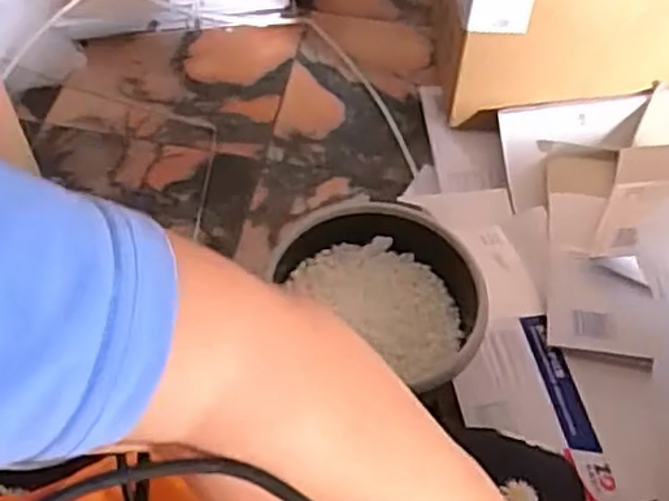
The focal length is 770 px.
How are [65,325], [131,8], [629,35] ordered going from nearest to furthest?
[65,325] < [629,35] < [131,8]

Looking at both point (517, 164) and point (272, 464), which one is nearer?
point (272, 464)

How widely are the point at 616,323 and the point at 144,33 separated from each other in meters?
0.925

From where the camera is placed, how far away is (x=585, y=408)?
98.3 cm

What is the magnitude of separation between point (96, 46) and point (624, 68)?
0.890 m

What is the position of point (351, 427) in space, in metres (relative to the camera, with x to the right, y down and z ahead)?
(0.005, 0.054, 0.240)

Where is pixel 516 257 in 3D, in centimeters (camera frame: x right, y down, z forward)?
(25.2, 0.9, 109.7)

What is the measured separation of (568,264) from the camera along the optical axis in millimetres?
1098

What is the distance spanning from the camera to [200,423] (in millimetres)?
223

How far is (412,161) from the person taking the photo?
1273 mm

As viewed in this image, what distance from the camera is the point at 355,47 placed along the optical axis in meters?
1.442

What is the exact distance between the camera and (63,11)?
126.0 centimetres

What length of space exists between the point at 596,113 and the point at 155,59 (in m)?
0.759

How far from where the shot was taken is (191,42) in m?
1.377

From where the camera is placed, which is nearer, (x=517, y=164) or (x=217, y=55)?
(x=517, y=164)

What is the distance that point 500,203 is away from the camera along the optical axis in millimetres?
1180

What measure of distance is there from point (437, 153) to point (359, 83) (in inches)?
8.50

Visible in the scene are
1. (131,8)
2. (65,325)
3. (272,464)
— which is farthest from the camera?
(131,8)

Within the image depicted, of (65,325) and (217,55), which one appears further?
(217,55)

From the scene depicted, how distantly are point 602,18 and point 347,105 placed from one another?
43.0 cm

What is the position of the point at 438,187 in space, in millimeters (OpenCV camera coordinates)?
(161, -100, 1228)

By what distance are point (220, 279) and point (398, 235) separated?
70.0cm

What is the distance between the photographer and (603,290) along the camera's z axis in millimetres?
1054
